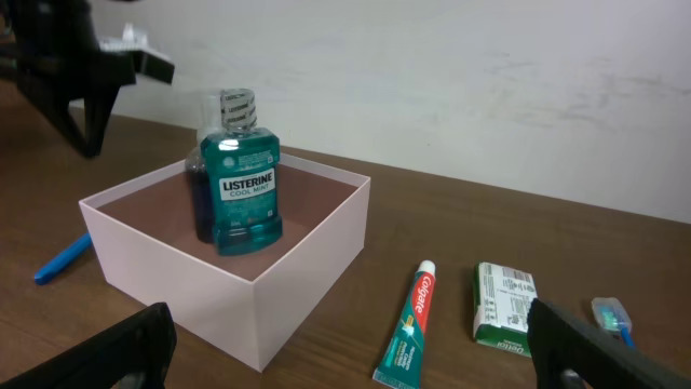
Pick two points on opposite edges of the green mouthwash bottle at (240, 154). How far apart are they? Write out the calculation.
Real size ≈ 16.8 cm
Edge pixels: (231, 90), (255, 250)
Size in pixels = √((255 − 231)² + (250 − 90)²) = 162 px
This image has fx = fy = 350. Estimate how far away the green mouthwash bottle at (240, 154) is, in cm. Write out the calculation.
Distance from the camera = focal length × real size ÷ size in pixels = 350 × 16.8 ÷ 162 = 36.3 cm
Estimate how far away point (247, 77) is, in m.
0.663
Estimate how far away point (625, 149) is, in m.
0.506
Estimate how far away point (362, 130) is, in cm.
63.2
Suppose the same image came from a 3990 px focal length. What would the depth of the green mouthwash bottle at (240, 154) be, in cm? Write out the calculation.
Distance from the camera = focal length × real size ÷ size in pixels = 3990 × 16.8 ÷ 162 = 413.8 cm
